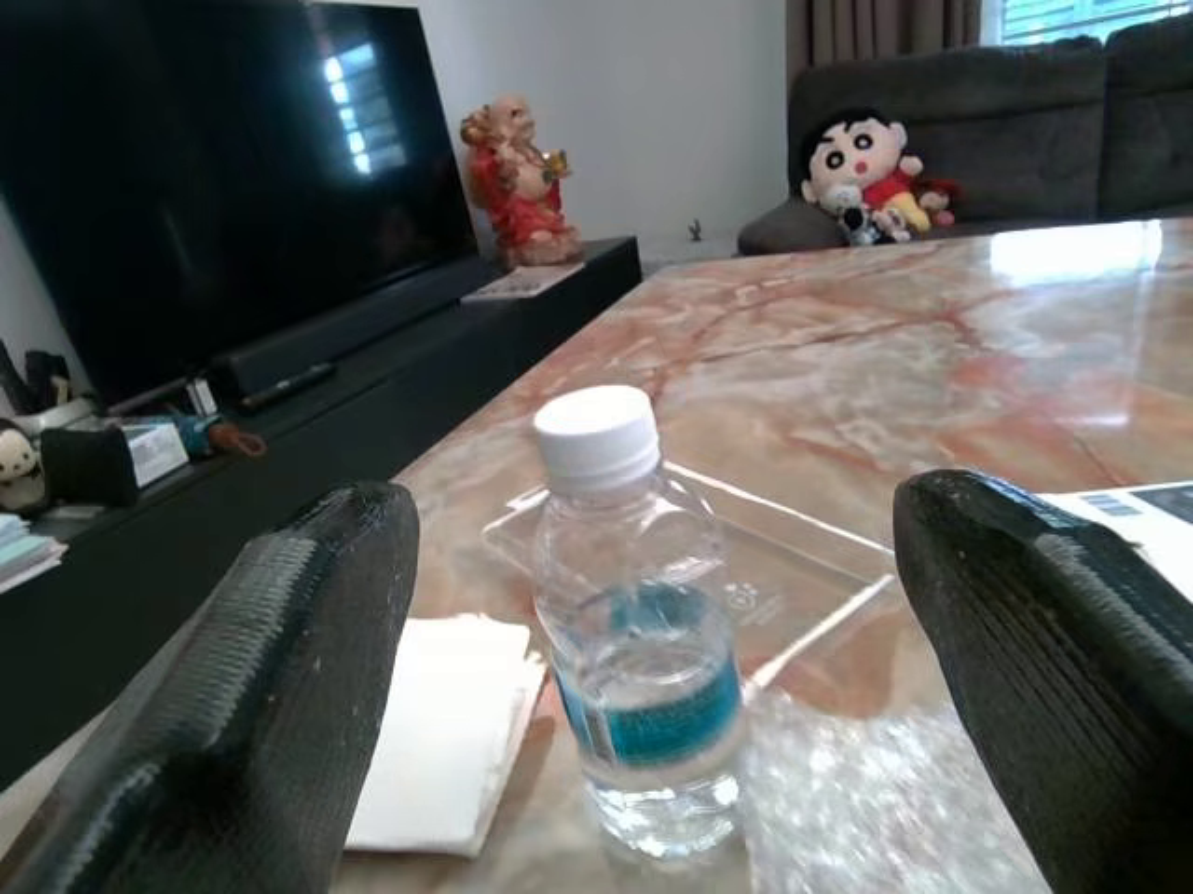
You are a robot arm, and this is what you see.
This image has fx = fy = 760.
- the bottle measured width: 4.9 centimeters
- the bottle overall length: 13.8 centimeters
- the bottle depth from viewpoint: 19.9 centimeters
